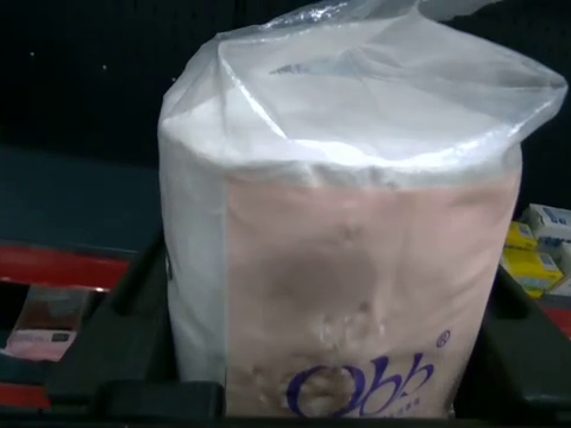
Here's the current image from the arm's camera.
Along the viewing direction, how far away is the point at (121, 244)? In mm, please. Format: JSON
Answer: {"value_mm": 412}
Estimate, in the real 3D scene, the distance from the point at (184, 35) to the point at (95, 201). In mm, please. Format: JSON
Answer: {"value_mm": 269}
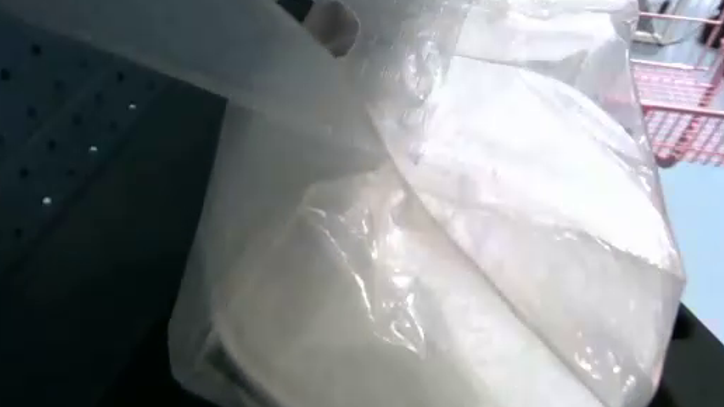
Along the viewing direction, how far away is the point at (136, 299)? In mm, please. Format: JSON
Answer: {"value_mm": 281}
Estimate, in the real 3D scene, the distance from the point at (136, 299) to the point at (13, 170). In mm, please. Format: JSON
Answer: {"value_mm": 108}
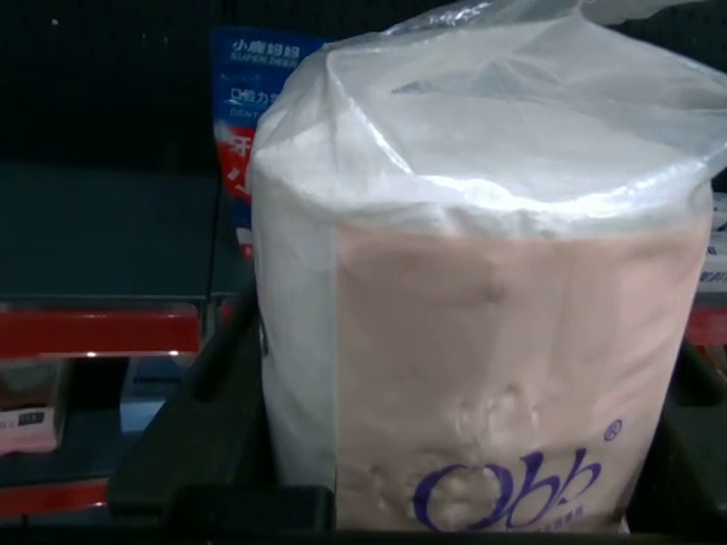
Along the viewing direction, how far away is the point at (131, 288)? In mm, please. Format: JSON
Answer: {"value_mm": 385}
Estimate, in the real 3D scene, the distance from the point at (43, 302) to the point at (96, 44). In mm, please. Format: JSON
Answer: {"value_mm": 281}
